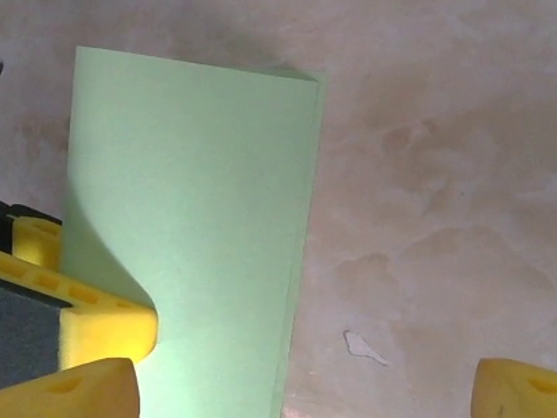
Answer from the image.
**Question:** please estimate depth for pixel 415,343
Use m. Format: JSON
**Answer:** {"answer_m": 0.165}

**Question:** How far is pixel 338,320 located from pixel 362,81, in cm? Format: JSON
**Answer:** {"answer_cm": 7.9}

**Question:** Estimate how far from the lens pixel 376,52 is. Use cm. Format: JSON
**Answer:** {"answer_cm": 17.2}

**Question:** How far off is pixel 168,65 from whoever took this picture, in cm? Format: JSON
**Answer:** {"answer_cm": 18.1}

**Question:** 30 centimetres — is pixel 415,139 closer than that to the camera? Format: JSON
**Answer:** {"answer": true}

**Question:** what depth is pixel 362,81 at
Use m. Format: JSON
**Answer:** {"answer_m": 0.175}

